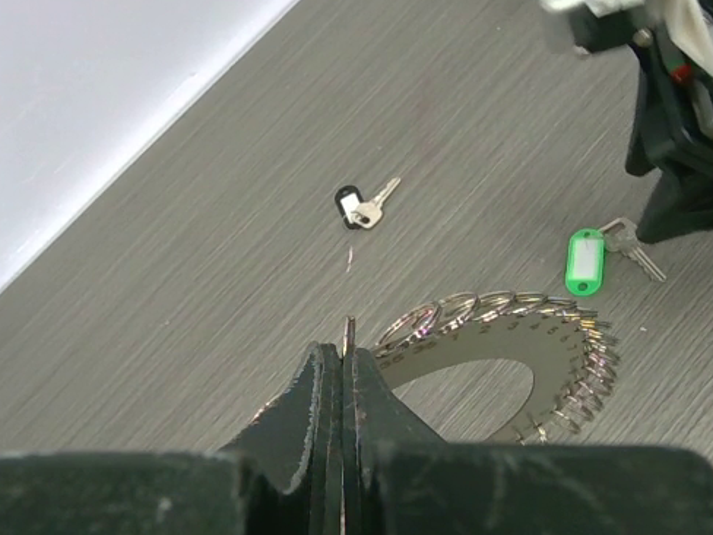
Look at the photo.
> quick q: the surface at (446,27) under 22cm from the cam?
nope
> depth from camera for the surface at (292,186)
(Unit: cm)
I'd say 51.9cm.
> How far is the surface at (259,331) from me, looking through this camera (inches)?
About 17.8in.
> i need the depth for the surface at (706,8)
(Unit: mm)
223mm, roughly.
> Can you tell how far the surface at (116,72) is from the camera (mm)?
624mm from the camera.
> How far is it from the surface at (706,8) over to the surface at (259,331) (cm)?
The distance is about 34.6cm.
